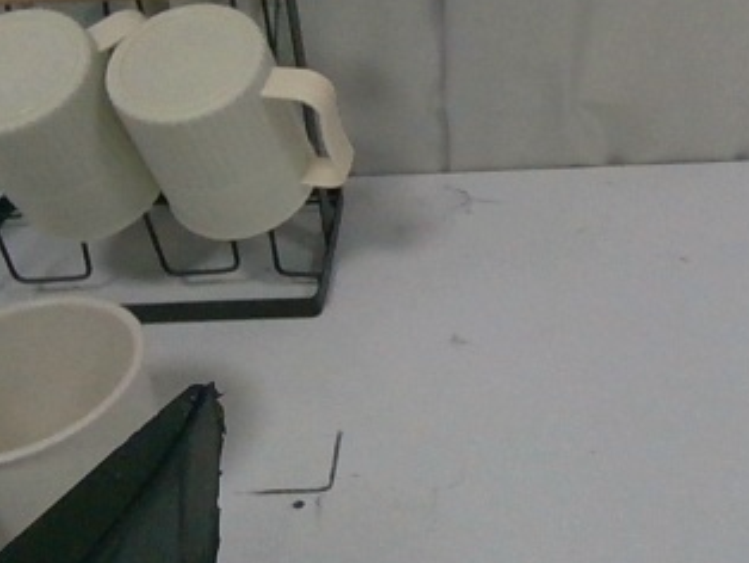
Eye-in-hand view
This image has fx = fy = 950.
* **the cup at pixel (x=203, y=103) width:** 8.8cm.
